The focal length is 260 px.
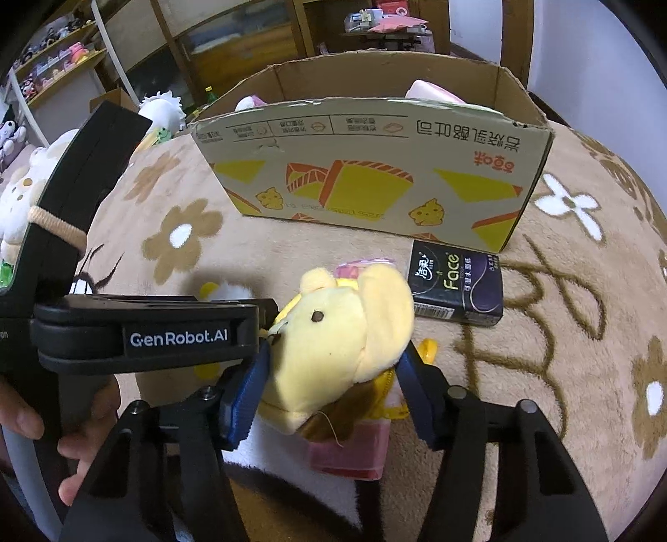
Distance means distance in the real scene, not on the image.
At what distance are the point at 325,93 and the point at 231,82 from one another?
4.485 ft

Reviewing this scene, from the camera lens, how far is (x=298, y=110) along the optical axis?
11.9cm

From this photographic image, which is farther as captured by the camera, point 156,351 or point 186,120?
point 186,120

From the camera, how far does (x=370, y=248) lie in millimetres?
193

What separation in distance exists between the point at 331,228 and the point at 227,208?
0.127 m

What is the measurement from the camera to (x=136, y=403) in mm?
61

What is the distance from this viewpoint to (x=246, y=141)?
0.150 metres

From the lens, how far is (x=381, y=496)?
106 mm

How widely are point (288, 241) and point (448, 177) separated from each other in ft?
0.446

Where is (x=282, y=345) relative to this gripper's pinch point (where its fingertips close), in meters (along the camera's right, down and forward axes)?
(-0.024, -0.005, -0.016)

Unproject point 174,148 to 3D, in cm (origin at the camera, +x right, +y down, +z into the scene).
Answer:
(-31.8, -25.9, 40.0)

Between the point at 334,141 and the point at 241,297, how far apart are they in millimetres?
132

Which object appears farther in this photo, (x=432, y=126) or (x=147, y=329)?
(x=432, y=126)

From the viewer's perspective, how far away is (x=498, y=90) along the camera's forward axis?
0.150 m

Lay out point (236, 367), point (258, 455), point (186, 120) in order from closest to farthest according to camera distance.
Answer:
1. point (236, 367)
2. point (258, 455)
3. point (186, 120)

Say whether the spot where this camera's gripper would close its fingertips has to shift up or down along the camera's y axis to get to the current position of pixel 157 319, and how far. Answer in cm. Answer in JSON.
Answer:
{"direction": "up", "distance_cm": 2.4}

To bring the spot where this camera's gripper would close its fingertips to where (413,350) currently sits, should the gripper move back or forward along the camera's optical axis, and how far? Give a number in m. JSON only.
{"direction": "back", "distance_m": 0.026}

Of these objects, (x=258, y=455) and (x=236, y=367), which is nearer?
(x=236, y=367)

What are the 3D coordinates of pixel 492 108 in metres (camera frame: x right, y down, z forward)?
(0.155, -0.163, 0.173)

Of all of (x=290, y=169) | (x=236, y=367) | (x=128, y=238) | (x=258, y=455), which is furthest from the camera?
(x=128, y=238)

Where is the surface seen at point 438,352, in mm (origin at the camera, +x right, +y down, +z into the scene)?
(65, 46, 144)

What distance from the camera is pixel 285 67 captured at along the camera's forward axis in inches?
8.12

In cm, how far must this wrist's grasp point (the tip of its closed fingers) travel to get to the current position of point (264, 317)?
4.4

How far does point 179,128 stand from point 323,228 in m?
1.033

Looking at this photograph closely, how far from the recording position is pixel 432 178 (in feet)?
0.443

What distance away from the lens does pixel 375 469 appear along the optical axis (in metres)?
0.102

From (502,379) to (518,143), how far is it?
0.441 ft
